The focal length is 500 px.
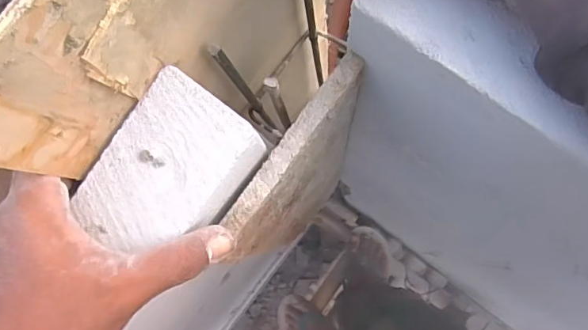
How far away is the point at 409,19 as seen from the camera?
0.893ft

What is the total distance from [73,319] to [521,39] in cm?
27.9

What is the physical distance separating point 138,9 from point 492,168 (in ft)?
3.448

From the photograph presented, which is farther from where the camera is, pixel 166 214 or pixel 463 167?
pixel 463 167

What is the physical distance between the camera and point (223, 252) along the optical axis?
0.301 m

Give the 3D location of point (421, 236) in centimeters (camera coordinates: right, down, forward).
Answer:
(34.1, 19.1, 133.7)

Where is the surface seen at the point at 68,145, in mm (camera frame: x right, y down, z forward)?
(-126, -11, 281)

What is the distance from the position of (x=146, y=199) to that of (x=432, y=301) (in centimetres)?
113.2

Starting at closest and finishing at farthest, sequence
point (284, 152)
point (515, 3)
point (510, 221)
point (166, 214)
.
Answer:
point (515, 3) < point (166, 214) < point (284, 152) < point (510, 221)

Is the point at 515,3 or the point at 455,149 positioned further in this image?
the point at 455,149

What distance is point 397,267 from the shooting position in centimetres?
128.3

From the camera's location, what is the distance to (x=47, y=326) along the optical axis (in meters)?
0.258

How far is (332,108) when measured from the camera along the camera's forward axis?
34.1 cm

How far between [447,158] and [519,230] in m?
0.234

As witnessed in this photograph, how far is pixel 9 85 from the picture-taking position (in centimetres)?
21.2

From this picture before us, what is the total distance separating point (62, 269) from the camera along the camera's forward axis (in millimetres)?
267

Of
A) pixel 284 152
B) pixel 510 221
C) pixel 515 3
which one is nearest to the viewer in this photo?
pixel 515 3

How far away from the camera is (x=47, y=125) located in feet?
0.831

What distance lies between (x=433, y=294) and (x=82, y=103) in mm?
1189

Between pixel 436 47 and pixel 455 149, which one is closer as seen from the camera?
pixel 436 47

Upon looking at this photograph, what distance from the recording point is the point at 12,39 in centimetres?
19.7

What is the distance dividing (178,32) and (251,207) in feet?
0.389

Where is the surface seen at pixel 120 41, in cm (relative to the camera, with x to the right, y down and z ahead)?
(-8.7, -6.2, 25.0)
